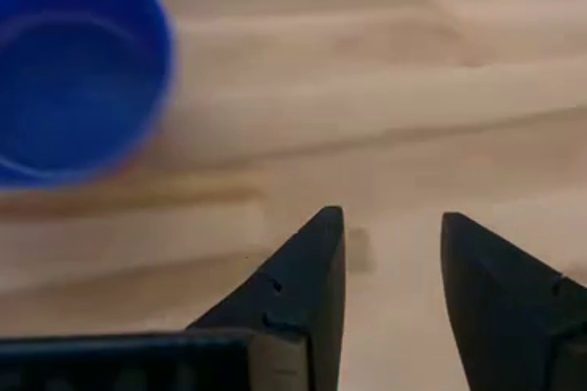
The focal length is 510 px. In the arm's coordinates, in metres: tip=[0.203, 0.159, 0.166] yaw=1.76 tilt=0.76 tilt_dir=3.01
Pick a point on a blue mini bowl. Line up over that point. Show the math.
Blue mini bowl: pixel (18, 60)
Going straight down, the gripper lands at: (282, 293)
Error right in the picture ~ -0.142 m
Error up in the picture ~ 0.113 m
Picture right, in the arm's axes = (cos(yaw), sin(yaw)) = (cos(1.76), sin(1.76)) = (-0.188, 0.982)
Picture up, in the arm's axes = (-sin(yaw), cos(yaw)) = (-0.982, -0.188)
Move = error right * picture right + error up * picture up = -0.142 * (-0.188, 0.982) + 0.113 * (-0.982, -0.188) = (-0.084, -0.161) m
New position = tip + move = (0.203, 0.159) + (-0.084, -0.161) = (0.119, -0.002) m
Length of the move = sqrt((-0.084)**2 + (-0.161)**2) = 0.182 m
Lined up to begin with (within 0.02 m)? 0.182 >= 0.02, so no
